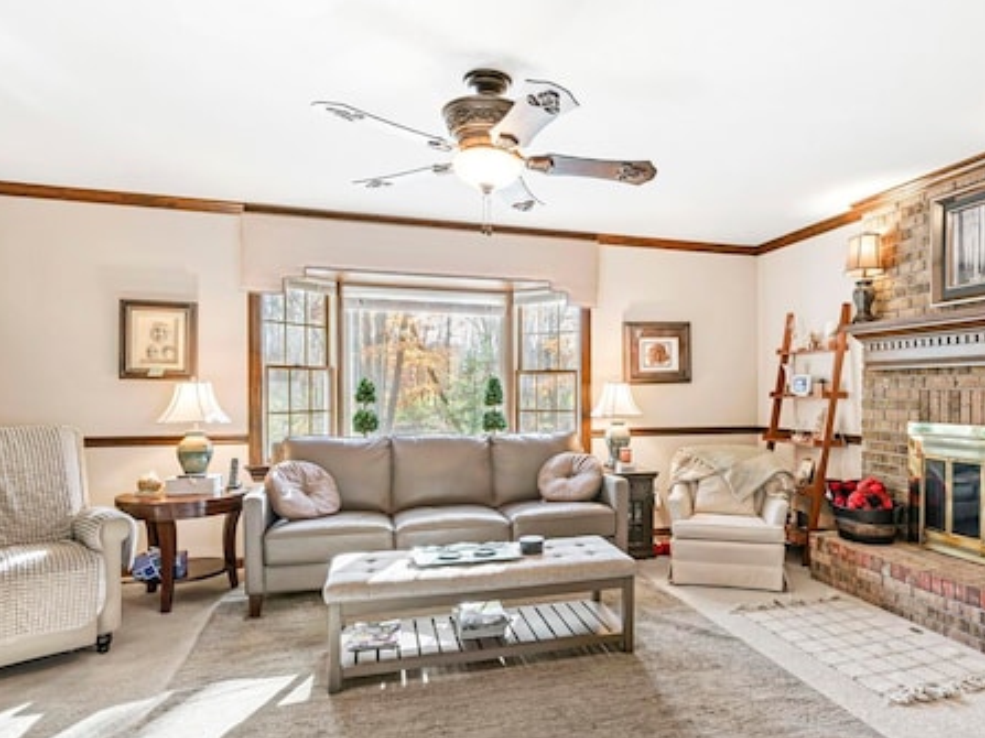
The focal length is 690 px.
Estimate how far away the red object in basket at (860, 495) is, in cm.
427.7
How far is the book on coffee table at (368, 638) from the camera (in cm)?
316.6
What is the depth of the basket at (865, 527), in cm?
411.7
